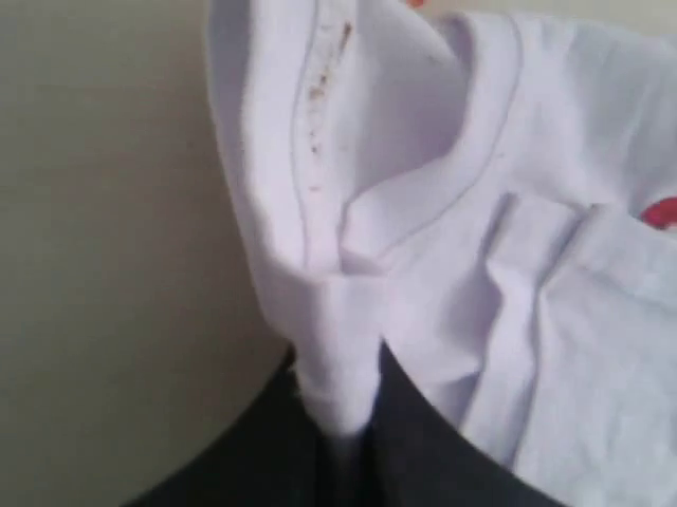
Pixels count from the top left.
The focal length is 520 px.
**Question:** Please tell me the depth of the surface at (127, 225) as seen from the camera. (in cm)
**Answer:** 13.4 cm

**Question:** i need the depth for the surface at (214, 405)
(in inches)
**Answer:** 5.7 in

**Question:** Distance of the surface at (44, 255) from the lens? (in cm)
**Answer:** 12.7 cm

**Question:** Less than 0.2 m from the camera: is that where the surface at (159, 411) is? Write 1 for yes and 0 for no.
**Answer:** 1

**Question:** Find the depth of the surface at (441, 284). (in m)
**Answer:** 0.172 m

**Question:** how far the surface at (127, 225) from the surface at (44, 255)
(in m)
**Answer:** 0.020 m

